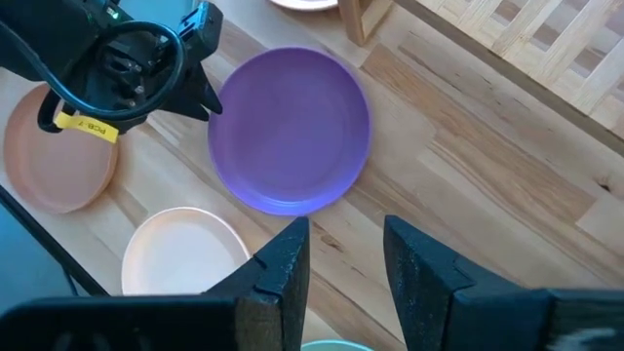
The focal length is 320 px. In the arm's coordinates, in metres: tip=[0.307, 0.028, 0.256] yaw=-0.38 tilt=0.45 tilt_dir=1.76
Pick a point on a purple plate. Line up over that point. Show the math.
Purple plate: at (289, 135)
Spot straight below the gripper: (384, 196)
Offset right in the image ≈ -0.116 m
Offset up in the image ≈ 0.074 m
Image right, in the arm's axes = (cos(yaw), sin(yaw)) = (cos(-0.38), sin(-0.38)) = (0.929, -0.371)
Image up, in the arm's axes = (-sin(yaw), cos(yaw)) = (0.371, 0.929)
Move = offset right × image right + offset up × image up = -0.116 × (0.929, -0.371) + 0.074 × (0.371, 0.929) = (-0.080, 0.112) m
Target = tip + move = (0.307, 0.028) + (-0.080, 0.112) = (0.227, 0.140) m
Length of the move = √((-0.080)² + 0.112²) = 0.138 m
Lined up to begin with (within 0.02 m)? 0.138 ≥ 0.02, so no
